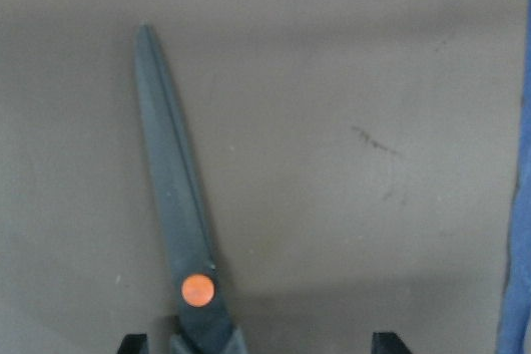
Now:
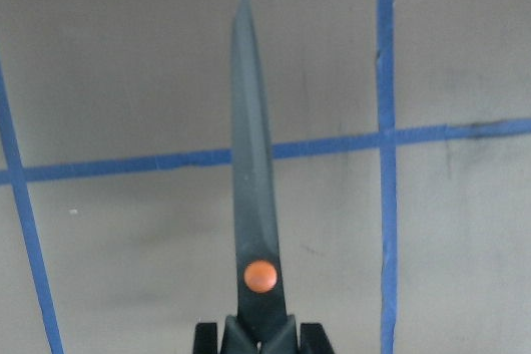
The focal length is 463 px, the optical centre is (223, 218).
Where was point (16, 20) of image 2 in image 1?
out of view
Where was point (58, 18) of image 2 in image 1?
out of view
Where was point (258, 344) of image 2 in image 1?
moved
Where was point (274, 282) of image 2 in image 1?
moved
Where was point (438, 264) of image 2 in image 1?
out of view
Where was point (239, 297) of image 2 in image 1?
moved
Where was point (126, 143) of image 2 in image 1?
out of view
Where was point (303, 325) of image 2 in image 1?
on the gripper
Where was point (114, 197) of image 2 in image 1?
out of view
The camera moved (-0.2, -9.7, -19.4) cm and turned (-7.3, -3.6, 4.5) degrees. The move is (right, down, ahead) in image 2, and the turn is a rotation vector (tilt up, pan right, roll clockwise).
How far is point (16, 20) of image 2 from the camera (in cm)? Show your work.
Same point in image 1: out of view, so can't triangulate
Estimated depth ≈ 28.7 cm
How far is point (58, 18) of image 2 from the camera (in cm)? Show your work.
Same point in image 1: out of view, so can't triangulate
Estimated depth ≈ 28.6 cm
